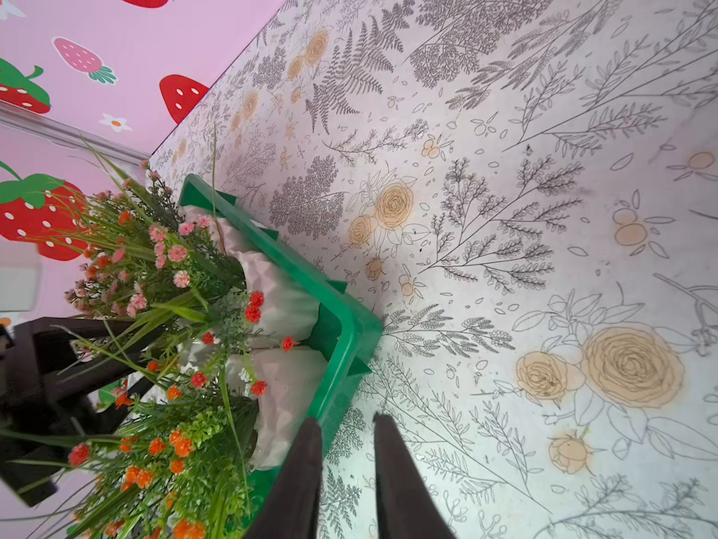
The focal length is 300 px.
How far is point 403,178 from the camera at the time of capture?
0.268 meters

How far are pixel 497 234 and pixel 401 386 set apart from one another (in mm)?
131

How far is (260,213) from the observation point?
405 mm

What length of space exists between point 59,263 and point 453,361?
2.870 ft

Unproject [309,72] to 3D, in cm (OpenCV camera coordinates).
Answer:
(-6.3, -22.9, 37.1)

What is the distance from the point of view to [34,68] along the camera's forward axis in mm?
533

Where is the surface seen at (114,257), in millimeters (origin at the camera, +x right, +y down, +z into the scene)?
(-179, -9, 212)

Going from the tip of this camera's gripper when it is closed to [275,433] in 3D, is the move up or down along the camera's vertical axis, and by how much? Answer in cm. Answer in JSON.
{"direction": "down", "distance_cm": 5.6}

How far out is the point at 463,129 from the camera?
23.9 cm

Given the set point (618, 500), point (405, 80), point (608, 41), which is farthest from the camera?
point (405, 80)

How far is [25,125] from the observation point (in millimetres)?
624

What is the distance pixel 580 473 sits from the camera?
0.575ft

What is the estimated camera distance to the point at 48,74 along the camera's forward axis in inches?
21.49

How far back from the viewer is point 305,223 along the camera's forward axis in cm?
34.4

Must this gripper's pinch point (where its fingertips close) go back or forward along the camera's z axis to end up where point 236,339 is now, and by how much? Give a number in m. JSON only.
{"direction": "forward", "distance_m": 0.122}

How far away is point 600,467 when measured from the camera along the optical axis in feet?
0.558

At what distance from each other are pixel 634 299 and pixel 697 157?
72 mm

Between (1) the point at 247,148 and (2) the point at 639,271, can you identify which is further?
(1) the point at 247,148

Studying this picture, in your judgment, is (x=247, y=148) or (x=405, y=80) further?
(x=247, y=148)

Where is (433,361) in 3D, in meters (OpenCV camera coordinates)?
(0.056, 0.065, 0.234)

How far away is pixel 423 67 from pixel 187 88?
22.19 inches

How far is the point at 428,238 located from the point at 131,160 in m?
0.886

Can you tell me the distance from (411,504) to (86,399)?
0.731 ft

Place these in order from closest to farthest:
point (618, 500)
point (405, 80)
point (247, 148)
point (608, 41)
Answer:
point (618, 500)
point (608, 41)
point (405, 80)
point (247, 148)

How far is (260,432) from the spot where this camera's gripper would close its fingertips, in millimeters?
134

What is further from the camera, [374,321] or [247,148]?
[247,148]

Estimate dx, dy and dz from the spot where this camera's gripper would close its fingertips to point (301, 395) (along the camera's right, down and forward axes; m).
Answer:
(-0.041, 0.041, 0.136)
